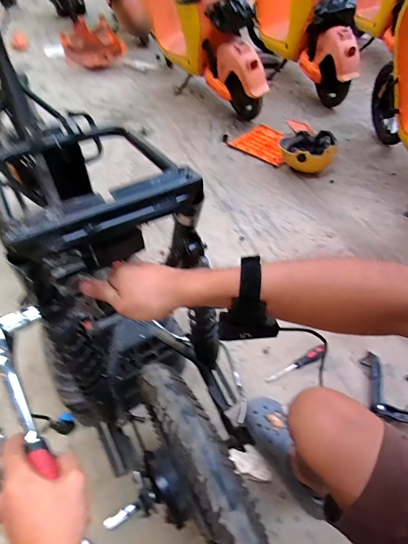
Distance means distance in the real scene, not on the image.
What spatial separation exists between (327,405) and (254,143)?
1573mm

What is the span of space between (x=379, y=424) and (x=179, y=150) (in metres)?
1.565

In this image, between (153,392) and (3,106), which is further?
(3,106)

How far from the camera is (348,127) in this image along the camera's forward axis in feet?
6.503

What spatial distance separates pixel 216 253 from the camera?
3.990 feet

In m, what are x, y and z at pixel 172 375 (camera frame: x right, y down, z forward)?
(-0.050, 0.167, 0.537)

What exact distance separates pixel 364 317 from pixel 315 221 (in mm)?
1123

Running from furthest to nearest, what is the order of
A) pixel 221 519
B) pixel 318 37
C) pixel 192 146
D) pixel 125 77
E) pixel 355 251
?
pixel 125 77, pixel 318 37, pixel 192 146, pixel 355 251, pixel 221 519

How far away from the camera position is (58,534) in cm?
28.0

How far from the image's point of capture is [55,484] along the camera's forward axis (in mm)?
304

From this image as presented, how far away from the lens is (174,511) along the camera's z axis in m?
0.522

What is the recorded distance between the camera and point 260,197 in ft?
4.741

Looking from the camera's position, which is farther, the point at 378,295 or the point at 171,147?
the point at 171,147

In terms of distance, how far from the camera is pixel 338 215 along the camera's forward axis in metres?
1.404

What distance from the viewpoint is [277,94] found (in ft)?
7.542

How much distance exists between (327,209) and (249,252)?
0.443 metres

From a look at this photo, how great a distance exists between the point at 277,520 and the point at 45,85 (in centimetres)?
267.3

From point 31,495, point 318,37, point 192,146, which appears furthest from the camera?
point 318,37

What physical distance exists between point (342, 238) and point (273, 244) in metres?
0.280

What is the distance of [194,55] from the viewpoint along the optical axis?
1.845 meters

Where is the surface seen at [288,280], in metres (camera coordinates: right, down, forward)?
(0.082, 0.008, 0.323)

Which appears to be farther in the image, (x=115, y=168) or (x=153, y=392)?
(x=115, y=168)

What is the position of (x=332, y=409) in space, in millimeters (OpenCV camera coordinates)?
(154, 166, 403)
